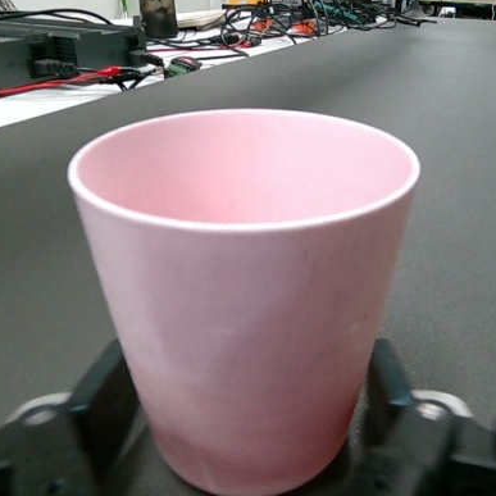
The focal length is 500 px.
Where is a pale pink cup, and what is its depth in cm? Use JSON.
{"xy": [246, 227], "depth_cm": 8.1}
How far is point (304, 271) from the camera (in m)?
0.087
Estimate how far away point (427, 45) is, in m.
0.945
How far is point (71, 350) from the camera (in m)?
0.170
